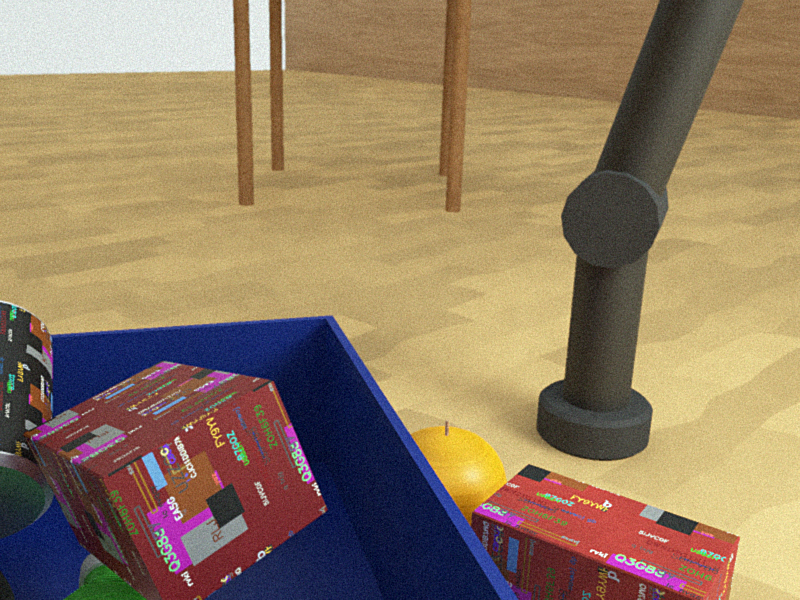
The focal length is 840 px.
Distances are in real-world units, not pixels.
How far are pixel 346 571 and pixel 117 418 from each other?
211 millimetres

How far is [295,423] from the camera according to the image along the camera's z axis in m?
0.628

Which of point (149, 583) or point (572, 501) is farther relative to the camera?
point (572, 501)

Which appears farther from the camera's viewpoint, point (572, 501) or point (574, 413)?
point (574, 413)

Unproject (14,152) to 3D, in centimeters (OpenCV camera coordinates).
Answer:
(-93.2, -35.7, 202.9)

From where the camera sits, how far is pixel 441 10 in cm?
464.3

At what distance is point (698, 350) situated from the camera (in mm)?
904

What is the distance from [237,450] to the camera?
0.334 metres

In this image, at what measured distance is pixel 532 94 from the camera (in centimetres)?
426.0

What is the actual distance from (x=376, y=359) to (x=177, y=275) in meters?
0.383

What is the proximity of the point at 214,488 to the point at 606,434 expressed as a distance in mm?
402

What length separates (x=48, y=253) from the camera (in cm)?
119.0

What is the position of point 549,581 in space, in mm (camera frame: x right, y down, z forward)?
(75, 142, 422)

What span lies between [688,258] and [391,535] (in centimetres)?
93.5

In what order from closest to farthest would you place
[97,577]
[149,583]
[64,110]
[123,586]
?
[149,583] < [123,586] < [97,577] < [64,110]

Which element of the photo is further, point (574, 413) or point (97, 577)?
point (574, 413)

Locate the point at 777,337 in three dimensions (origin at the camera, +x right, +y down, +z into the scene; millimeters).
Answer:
(427, 42, 950)

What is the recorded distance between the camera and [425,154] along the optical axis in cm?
219.8

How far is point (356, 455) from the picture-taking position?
540 mm

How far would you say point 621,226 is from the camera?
0.610 meters

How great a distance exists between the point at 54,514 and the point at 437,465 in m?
0.265

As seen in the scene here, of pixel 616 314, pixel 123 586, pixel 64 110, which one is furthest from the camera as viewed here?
pixel 64 110

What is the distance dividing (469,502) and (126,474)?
25.5cm
